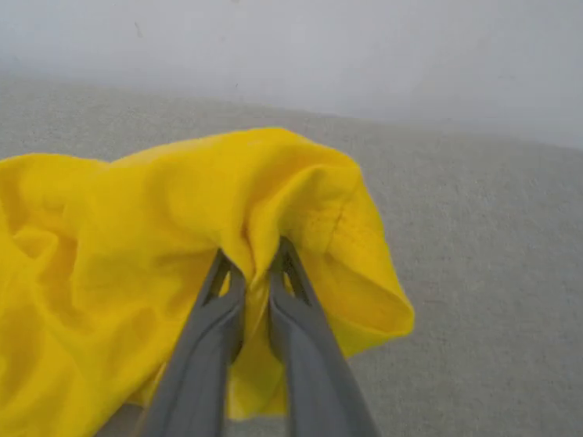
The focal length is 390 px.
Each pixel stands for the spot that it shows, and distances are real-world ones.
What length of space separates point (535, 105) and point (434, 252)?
292 millimetres

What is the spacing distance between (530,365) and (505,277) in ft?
0.189

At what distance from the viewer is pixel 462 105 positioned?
0.466m

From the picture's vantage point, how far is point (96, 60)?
0.474m

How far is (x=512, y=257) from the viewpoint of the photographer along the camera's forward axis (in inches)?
11.15

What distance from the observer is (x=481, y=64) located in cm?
42.0

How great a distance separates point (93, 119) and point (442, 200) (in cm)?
30.7

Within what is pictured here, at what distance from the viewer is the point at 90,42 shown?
0.453 meters

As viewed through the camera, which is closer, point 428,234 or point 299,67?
point 428,234

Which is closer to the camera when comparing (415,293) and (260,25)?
(415,293)

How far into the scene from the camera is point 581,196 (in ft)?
1.104

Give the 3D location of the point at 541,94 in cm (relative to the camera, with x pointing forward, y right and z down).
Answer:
(44.1, 27.5, -13.8)

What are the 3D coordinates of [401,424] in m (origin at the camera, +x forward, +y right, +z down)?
(0.209, 0.055, 0.105)

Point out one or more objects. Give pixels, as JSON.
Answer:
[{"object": "garment", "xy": [72, 263]}]

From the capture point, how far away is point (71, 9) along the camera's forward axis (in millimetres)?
420

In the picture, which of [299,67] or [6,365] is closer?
[6,365]

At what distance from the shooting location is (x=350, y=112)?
19.36 inches

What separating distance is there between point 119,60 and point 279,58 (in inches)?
8.30
